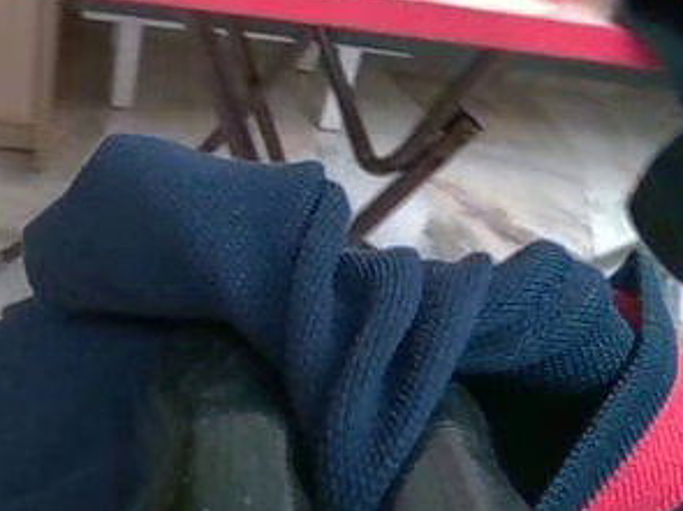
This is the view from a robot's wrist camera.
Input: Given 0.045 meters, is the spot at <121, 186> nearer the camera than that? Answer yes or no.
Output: No.
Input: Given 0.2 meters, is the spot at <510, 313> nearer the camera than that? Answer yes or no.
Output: Yes.
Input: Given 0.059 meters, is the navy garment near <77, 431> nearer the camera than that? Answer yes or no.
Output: No.
